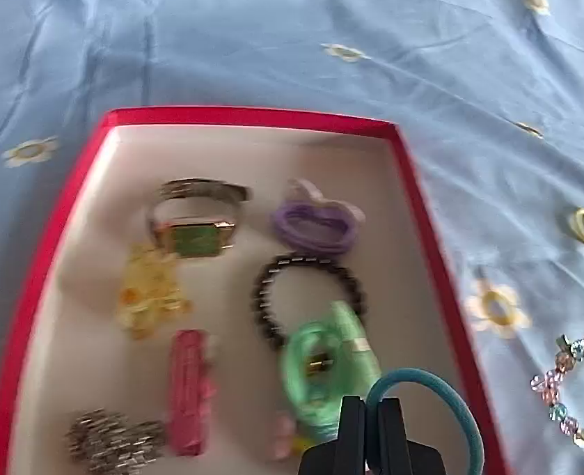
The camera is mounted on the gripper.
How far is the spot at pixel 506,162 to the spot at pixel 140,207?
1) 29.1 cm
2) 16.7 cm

1

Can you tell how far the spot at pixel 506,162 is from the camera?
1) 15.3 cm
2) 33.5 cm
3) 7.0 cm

2

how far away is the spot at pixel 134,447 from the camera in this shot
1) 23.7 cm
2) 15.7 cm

2

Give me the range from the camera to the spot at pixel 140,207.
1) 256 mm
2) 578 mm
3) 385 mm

1

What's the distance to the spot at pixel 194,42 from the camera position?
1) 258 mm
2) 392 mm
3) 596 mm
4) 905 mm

2

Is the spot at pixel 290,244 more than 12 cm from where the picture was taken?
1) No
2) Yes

2

